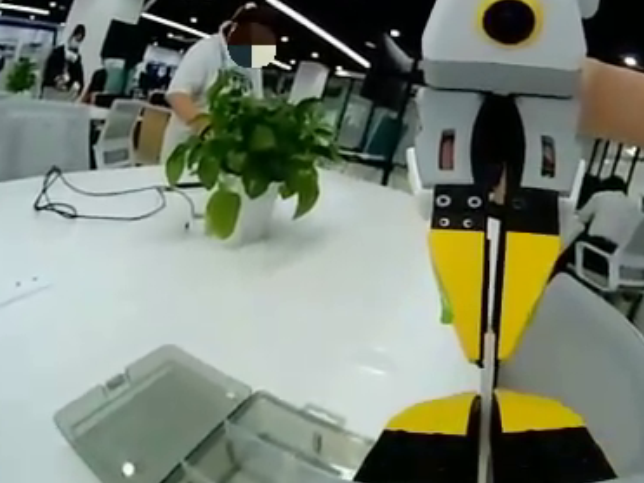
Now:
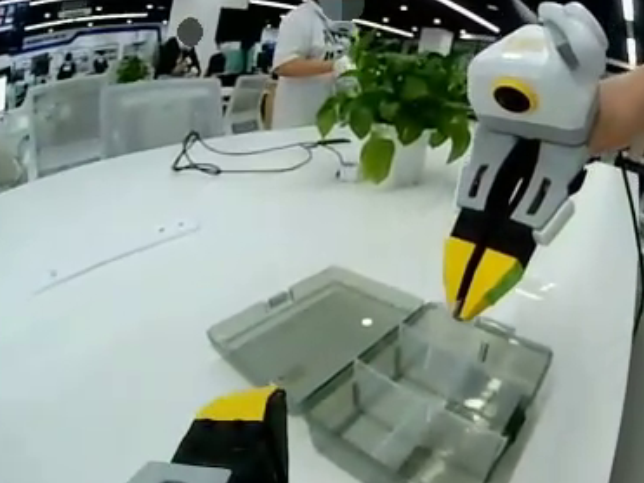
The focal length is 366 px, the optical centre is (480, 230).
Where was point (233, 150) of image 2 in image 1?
[92, 189]
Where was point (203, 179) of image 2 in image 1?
[60, 224]
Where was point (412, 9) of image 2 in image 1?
[292, 41]
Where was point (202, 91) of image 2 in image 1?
[75, 114]
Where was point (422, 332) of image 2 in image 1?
[249, 427]
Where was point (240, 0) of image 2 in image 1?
[132, 13]
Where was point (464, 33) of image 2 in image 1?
[339, 70]
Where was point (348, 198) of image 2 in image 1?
[193, 256]
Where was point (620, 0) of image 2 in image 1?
hidden
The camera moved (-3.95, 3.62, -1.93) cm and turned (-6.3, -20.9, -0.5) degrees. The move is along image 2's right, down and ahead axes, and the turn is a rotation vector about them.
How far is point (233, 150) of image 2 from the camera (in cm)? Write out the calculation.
In image 1: (92, 189)
Lens distortion: too large to triangulate
Depth by eye ≈ 80.3 cm
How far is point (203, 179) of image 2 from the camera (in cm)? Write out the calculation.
In image 1: (60, 224)
Lens distortion: too large to triangulate
Depth by eye ≈ 57.6 cm
